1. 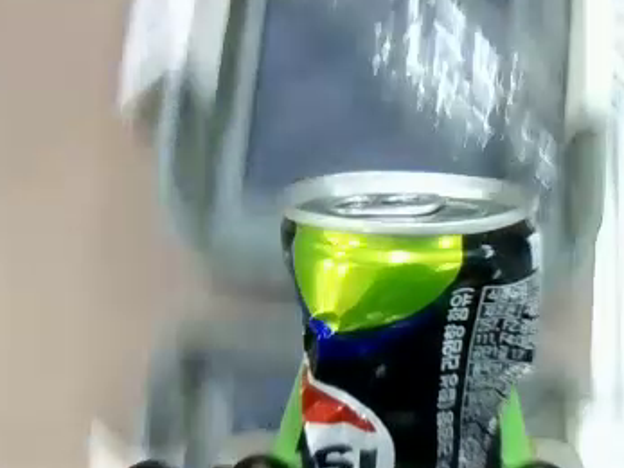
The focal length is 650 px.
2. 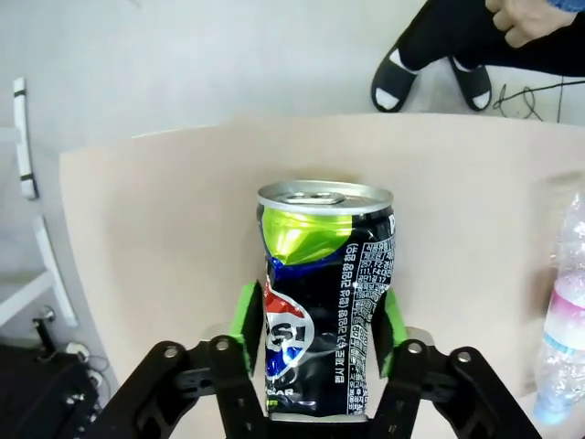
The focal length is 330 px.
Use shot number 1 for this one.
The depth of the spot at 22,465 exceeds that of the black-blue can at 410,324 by 0.256 meters.
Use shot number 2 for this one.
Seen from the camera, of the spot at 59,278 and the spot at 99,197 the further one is the spot at 59,278.
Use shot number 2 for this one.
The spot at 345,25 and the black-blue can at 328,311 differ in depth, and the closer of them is the black-blue can at 328,311.
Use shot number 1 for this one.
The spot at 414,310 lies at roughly 0.109 meters from the camera.
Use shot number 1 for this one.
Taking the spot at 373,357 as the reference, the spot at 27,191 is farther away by 0.303 meters.
